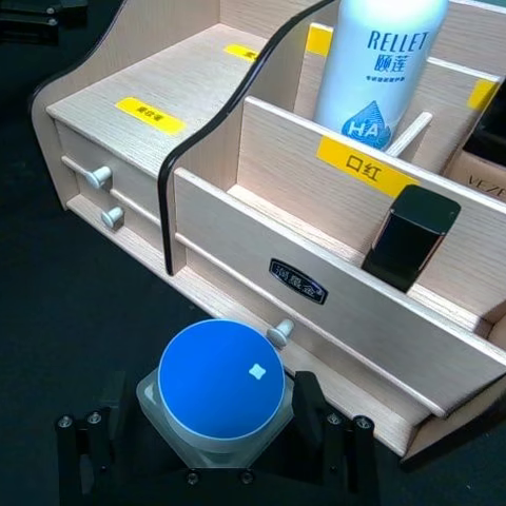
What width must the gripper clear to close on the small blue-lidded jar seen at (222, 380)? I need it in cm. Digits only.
6.0

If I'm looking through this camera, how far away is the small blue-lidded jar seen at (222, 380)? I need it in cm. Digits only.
17.5

